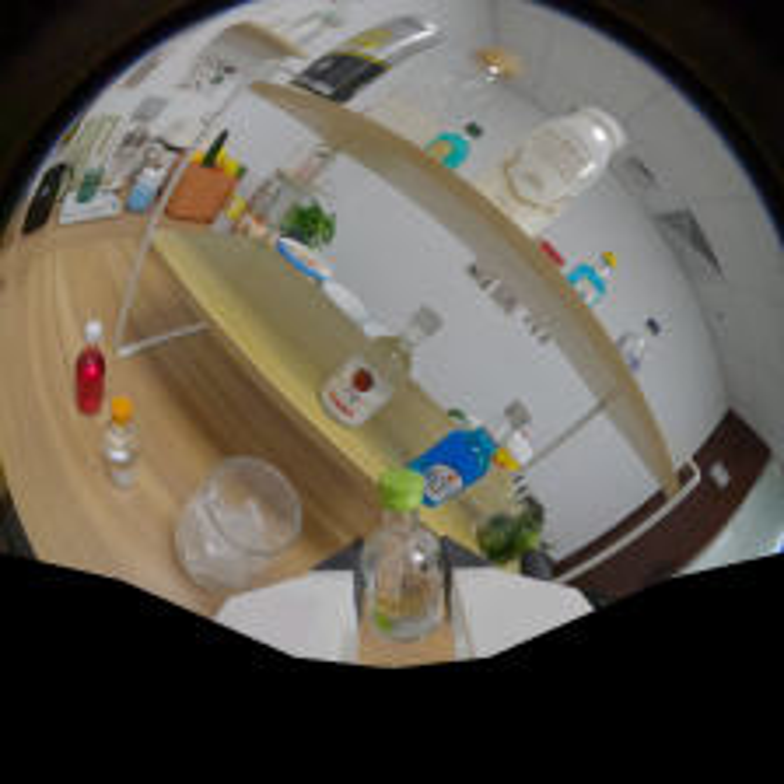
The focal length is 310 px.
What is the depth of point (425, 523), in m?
0.204
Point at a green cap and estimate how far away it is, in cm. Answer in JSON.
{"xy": [397, 488], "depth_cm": 9.8}
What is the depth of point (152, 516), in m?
0.189
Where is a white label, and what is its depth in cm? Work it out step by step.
Pixel: (355, 390)
Edges: (336, 374), (373, 411)
Size in the image = sqrt((373 - 336)^2 + (411 - 374)^2) = 52 px
Actual size ≈ 3.5 cm
Depth = focal length * actual size / size in the image = 310 * 3.5 / 52 = 20.9 cm
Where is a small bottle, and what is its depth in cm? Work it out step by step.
Pixel: (383, 365)
Edges: (331, 415), (435, 311)
Size in the image = sqrt((435 - 331)^2 + (415 - 311)^2) = 147 px
Actual size ≈ 9.8 cm
Depth = focal length * actual size / size in the image = 310 * 9.8 / 147 = 20.7 cm
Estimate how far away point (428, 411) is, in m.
0.346
